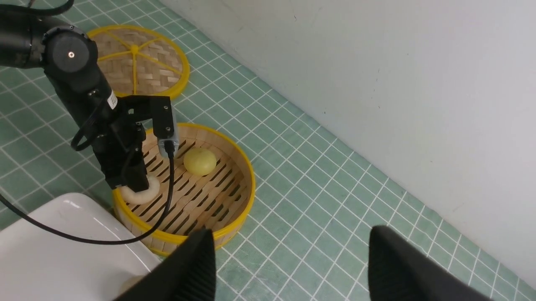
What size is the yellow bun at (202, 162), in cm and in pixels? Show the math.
Real size: about 5.5 cm
Edge pixels: (184, 158), (216, 165)
Apparent size = sqrt((216 - 184)^2 + (165 - 158)^2) = 33 px
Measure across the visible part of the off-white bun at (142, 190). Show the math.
Real size: about 5.7 cm
Edge pixels: (123, 199), (159, 184)
Apparent size = sqrt((159 - 123)^2 + (199 - 184)^2) = 39 px
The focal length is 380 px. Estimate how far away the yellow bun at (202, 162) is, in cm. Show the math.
Depth = focal length * real size / apparent size = 380 * 5.5 / 33 = 63.3 cm
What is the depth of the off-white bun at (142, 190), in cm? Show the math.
Depth = focal length * real size / apparent size = 380 * 5.7 / 39 = 55.5 cm
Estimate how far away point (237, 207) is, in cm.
64.4
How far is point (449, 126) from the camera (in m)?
0.71
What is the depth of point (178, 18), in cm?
97.5
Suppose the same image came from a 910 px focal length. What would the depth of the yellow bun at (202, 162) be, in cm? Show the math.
Depth = focal length * real size / apparent size = 910 * 5.5 / 33 = 151.7 cm
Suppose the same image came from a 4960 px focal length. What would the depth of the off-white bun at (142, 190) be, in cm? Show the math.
Depth = focal length * real size / apparent size = 4960 * 5.7 / 39 = 724.9 cm
